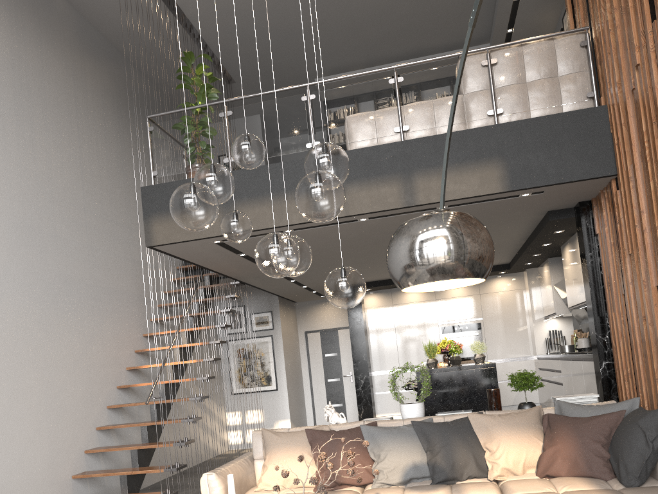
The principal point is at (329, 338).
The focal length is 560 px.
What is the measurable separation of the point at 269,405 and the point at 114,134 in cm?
499

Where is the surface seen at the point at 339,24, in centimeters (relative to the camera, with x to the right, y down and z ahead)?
(15, -431, 774)

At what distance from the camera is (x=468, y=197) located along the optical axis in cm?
493

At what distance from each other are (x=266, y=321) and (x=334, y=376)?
186cm

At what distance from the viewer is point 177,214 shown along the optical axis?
2.68 meters

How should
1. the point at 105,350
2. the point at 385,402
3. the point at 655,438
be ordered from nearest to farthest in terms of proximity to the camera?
the point at 655,438
the point at 105,350
the point at 385,402

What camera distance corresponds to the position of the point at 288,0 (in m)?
7.12

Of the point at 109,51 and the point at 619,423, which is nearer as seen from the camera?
the point at 619,423

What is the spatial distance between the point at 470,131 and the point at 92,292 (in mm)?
4511

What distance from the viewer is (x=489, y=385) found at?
6373 mm

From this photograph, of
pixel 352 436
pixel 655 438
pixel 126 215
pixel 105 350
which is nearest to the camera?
pixel 655 438

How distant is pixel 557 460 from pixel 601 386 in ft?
6.39

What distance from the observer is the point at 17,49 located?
18.9 ft

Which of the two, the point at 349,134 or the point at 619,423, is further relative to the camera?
the point at 349,134

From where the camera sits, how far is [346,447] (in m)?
4.29

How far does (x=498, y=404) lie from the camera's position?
474cm

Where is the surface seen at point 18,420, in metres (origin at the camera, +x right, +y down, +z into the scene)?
(-2.88, 0.76, 5.21)

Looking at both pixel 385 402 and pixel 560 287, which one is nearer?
pixel 560 287

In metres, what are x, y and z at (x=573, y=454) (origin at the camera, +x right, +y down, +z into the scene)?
(1.64, 0.77, 3.77)

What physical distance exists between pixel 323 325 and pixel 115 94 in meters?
5.40

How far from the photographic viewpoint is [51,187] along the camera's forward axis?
606 centimetres

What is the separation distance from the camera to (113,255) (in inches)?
279

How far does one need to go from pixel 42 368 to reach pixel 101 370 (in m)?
1.00
